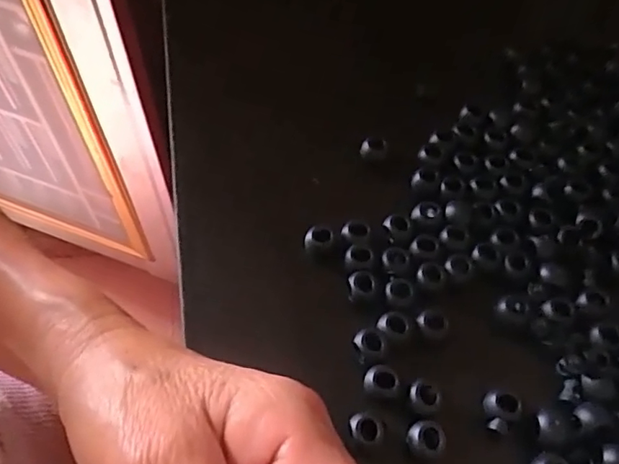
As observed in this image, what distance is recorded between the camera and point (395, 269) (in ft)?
0.819

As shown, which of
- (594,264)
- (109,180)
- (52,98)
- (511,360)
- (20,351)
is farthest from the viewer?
(109,180)

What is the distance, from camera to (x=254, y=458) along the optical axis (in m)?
0.150

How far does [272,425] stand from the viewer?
5.97 inches

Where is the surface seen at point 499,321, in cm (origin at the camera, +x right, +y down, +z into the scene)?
(8.4, 4.0, 24.4)

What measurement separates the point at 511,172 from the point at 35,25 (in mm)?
481

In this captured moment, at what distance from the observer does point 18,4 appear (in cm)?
52.7

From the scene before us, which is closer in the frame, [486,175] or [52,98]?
[486,175]

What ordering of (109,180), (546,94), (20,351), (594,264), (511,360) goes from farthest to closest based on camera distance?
(109,180) > (546,94) > (594,264) > (511,360) > (20,351)

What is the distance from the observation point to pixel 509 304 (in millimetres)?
247

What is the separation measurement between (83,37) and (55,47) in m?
0.051

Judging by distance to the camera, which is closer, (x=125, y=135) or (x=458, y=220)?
(x=458, y=220)

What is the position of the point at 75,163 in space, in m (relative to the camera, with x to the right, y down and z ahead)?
(-0.318, -0.093, 0.747)

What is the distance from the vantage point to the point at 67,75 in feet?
1.913

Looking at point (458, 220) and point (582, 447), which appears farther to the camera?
point (458, 220)

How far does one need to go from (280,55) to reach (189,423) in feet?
1.497

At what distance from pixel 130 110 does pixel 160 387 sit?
0.496 metres

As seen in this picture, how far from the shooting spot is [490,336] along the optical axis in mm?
240

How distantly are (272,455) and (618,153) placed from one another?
25.7 cm

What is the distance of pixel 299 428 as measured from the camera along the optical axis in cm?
15.1

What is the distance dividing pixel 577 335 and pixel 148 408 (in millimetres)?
185

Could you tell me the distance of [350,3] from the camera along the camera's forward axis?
456 millimetres

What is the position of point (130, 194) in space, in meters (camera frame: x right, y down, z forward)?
(-0.243, -0.050, 0.744)
